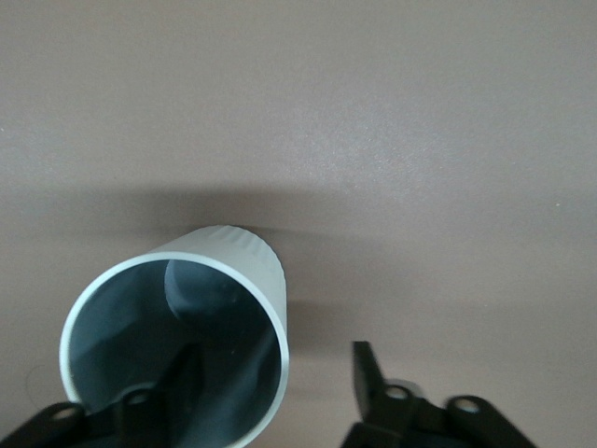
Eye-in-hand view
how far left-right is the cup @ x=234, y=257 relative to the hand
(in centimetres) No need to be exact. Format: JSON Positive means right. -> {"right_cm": -2}
